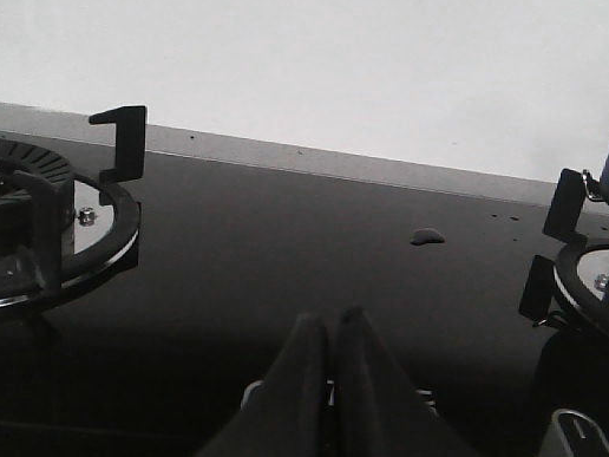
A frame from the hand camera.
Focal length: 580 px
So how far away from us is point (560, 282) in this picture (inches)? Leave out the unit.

14.0

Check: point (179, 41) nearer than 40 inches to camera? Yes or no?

yes

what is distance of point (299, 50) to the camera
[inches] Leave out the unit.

20.8

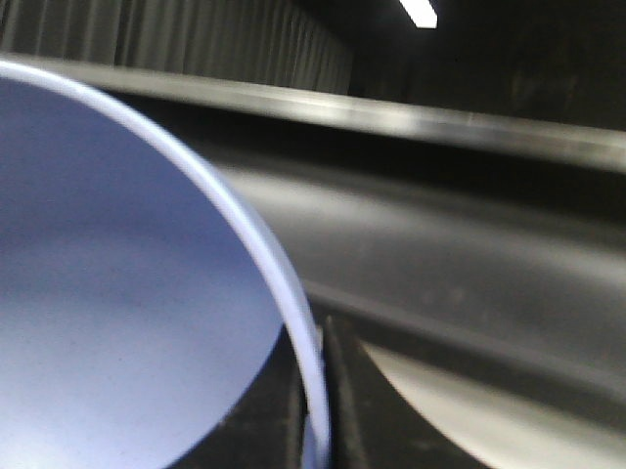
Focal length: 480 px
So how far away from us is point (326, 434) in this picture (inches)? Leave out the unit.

3.3

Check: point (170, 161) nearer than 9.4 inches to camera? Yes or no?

yes

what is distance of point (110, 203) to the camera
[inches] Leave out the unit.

5.5

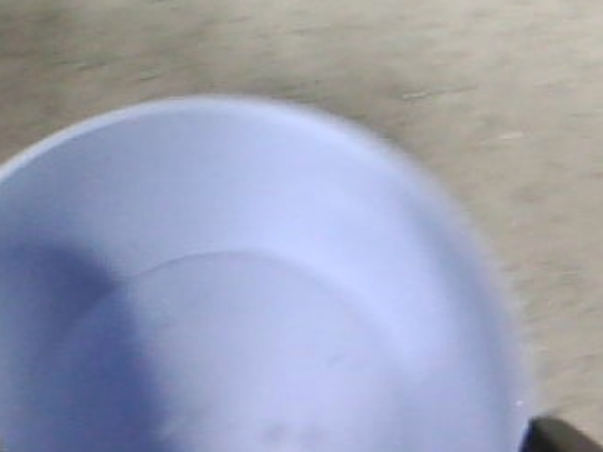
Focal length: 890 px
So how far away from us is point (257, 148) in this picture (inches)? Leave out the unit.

8.5

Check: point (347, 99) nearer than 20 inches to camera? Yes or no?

yes

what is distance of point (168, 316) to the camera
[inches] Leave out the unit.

10.0

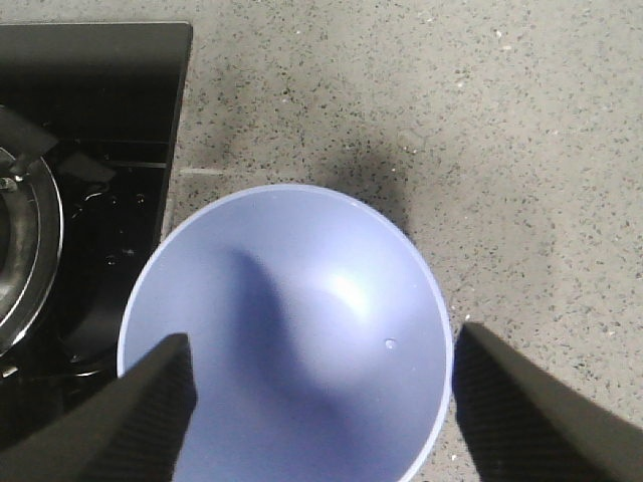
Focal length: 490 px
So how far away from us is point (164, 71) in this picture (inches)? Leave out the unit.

13.3

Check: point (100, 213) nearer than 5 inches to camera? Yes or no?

no

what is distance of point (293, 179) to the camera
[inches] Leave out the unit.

12.2

